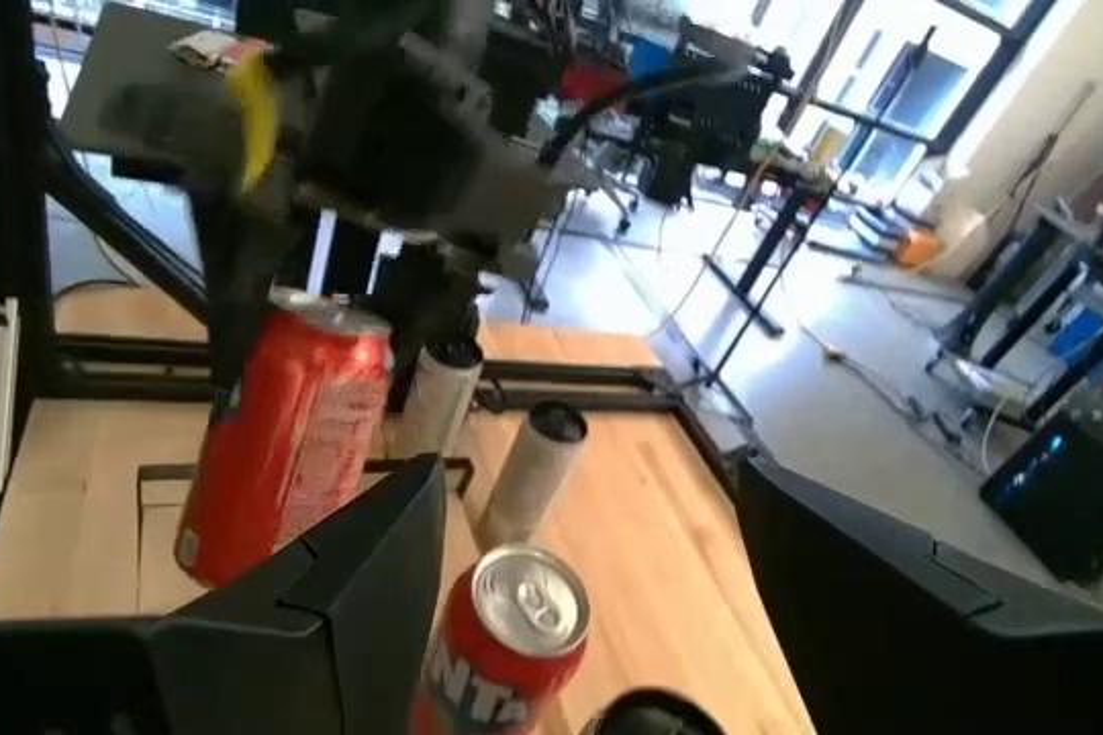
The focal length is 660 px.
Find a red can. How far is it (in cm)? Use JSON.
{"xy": [286, 442], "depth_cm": 25.7}
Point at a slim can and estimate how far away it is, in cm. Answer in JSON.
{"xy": [542, 456], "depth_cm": 56.2}
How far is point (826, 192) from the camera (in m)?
2.972
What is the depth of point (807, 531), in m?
0.084
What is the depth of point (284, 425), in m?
0.255
